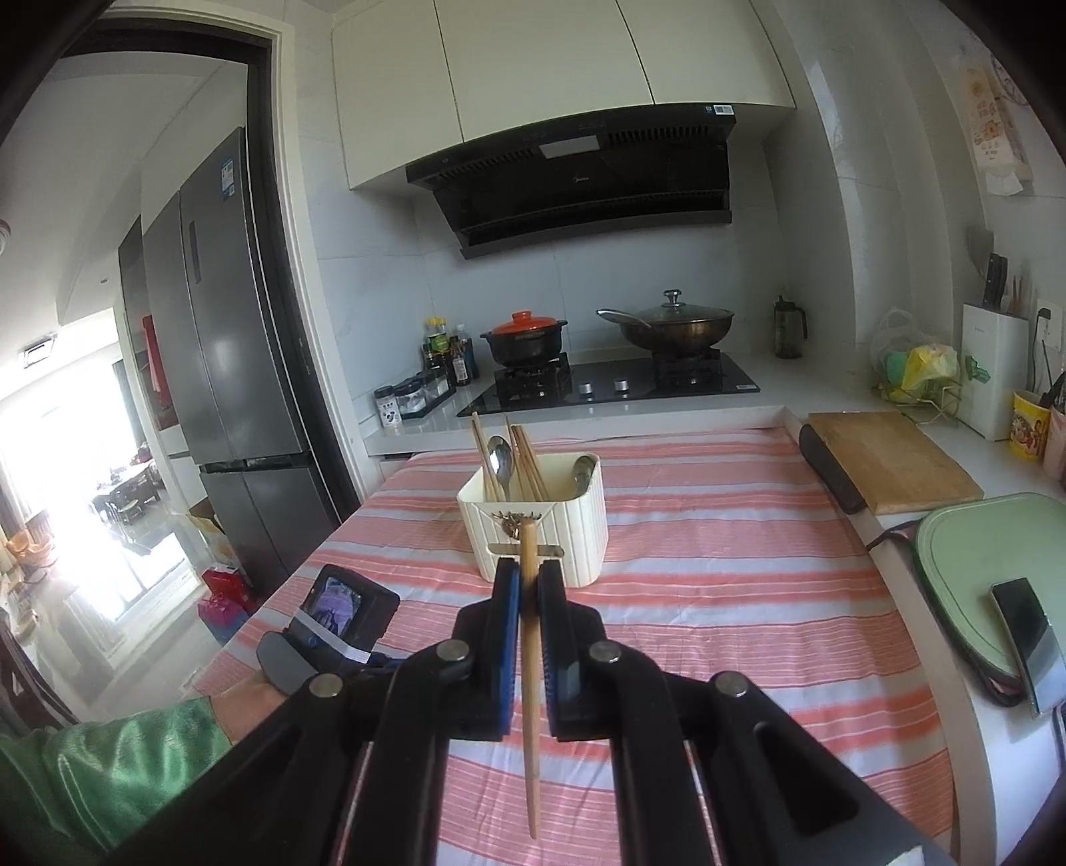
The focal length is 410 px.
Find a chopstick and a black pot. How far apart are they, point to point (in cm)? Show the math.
Chopstick: pixel (494, 491), depth ≈ 54.5 cm
Black pot: pixel (531, 347), depth ≈ 107.3 cm
Offset across the image ≈ 35.0 cm
Depth offset = 107.3 - 54.5 = 52.8 cm
Total distance = √(offset across the image² + depth offset²) = √(35.0² + 52.8²) = 63.3 cm
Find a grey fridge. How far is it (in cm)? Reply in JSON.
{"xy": [257, 458], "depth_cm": 113.9}
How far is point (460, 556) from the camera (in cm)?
57.6
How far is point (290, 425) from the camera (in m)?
1.019
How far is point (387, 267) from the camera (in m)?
1.143
